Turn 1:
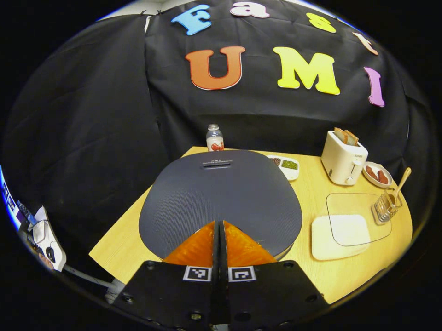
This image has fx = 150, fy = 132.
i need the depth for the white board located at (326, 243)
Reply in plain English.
Roughly 217 mm.
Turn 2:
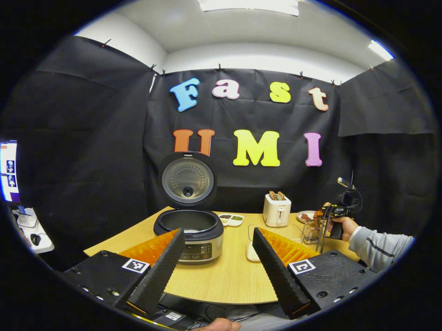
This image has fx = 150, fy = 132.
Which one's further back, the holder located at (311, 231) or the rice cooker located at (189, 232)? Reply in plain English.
It would be the holder.
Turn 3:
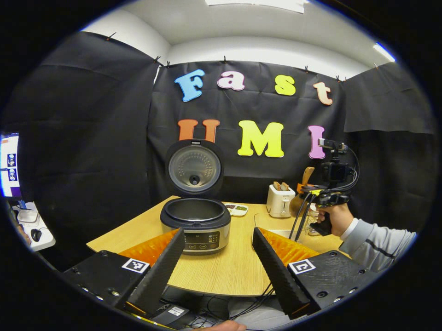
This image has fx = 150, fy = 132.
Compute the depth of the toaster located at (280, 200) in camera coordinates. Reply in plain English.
That's 680 mm.
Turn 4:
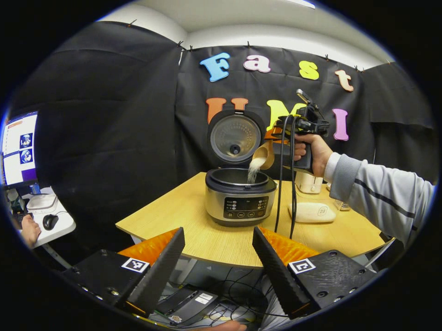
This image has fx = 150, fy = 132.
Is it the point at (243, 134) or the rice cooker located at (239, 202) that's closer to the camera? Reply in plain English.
Looks like the rice cooker located at (239, 202).
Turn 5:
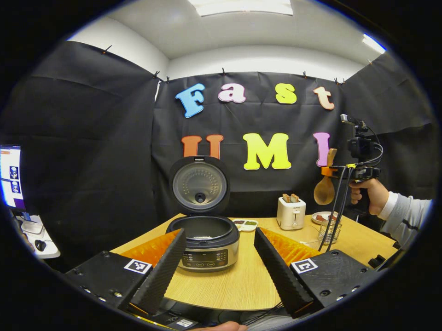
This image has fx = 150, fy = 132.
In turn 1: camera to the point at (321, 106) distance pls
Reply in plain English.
Roughly 552 mm.
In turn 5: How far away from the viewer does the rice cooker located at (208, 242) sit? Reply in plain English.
That's 329 mm.
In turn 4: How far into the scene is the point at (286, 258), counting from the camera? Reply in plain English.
I'd estimate 81 mm.
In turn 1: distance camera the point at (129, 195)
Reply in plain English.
Maybe 752 mm.
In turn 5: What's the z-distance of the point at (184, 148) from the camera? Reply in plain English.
Estimated at 1055 mm.
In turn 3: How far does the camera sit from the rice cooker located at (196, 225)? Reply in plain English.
It's about 354 mm away.
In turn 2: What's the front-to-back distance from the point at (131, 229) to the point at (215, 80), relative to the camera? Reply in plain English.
It's 519 mm farther away.
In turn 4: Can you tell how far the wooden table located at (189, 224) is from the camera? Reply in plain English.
415 mm or so.
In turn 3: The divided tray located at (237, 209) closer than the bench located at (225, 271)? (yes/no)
no
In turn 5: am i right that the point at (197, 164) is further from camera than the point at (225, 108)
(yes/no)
no
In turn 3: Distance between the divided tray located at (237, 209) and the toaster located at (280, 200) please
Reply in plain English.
~247 mm
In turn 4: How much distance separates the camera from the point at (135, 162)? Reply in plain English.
827 mm from the camera.
